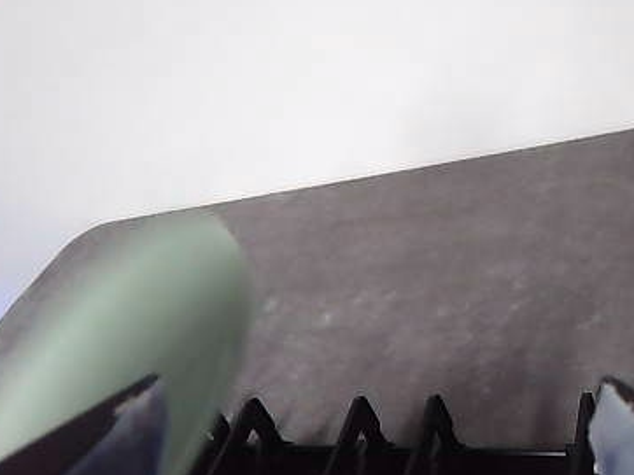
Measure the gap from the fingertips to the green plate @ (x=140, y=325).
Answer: Around 0.302m
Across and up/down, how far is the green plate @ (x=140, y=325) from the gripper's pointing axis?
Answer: 0.124m to the left / 0.115m down
